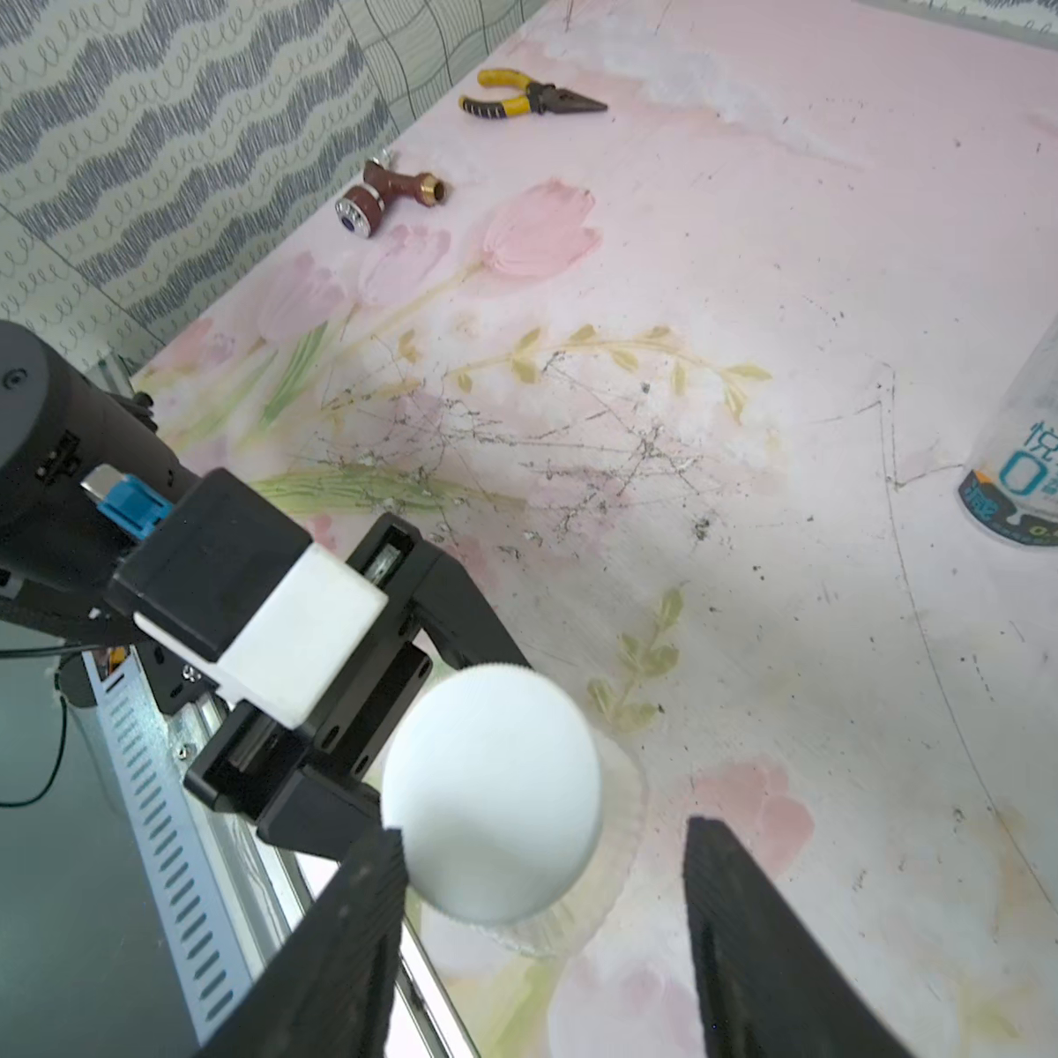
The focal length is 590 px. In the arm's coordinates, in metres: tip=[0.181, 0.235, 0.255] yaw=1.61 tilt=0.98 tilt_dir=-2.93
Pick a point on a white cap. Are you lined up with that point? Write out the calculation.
White cap: at (493, 793)
Spot straight below the gripper: (543, 854)
Error right in the image ~ -0.007 m
Error up in the image ~ 0.008 m
Image right, in the arm's axes = (cos(yaw), sin(yaw)) = (cos(1.61), sin(1.61)) = (-0.039, 0.999)
Image up, in the arm's axes = (-sin(yaw), cos(yaw)) = (-0.999, -0.039)
Move = error right * image right + error up * image up = -0.007 * (-0.039, 0.999) + 0.008 * (-0.999, -0.039) = (-0.008, -0.007) m
New position = tip + move = (0.181, 0.235) + (-0.008, -0.007) = (0.173, 0.228) m
Length of the move = sqrt((-0.008)**2 + (-0.007)**2) = 0.011 m
Lined up (within 0.02 m)? 0.011 < 0.02, so yes
